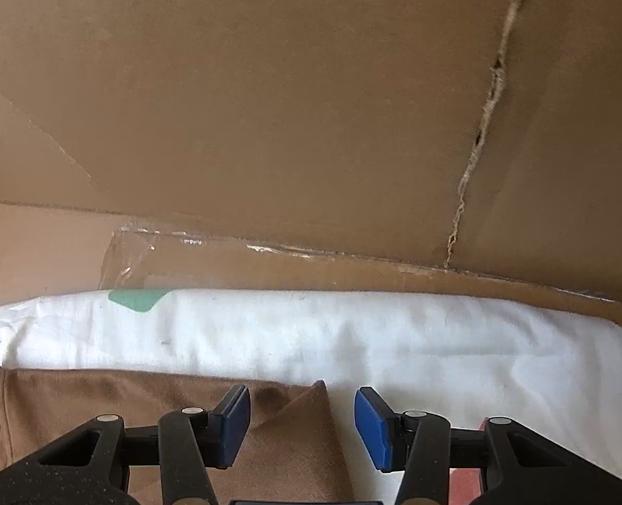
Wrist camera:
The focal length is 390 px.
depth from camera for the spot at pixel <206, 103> Around 12.5cm.
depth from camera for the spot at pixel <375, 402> Around 10.7cm.
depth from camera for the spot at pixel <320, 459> Around 14.4cm.
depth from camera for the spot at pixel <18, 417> Around 17.5cm.
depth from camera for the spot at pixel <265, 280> Around 19.9cm.
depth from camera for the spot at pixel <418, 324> Around 16.4cm.
